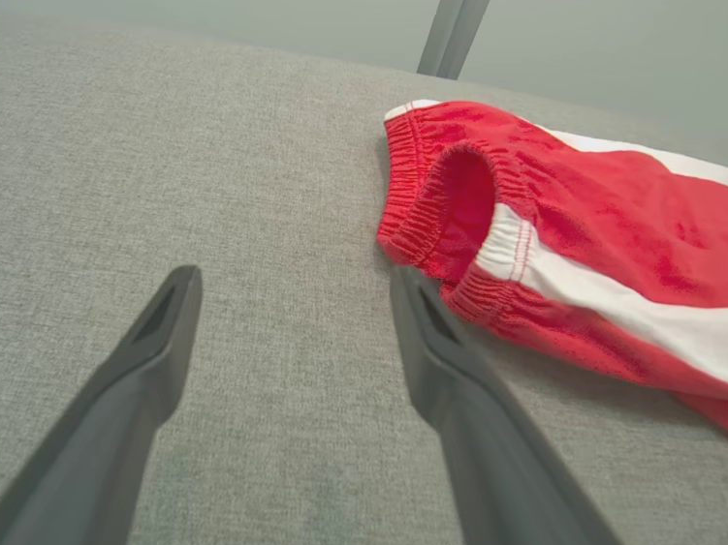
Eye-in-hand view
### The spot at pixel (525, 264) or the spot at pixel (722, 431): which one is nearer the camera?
The spot at pixel (525, 264)

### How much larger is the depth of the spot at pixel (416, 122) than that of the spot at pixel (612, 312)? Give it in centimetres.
~7.3 cm

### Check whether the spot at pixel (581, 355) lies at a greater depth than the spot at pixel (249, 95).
No

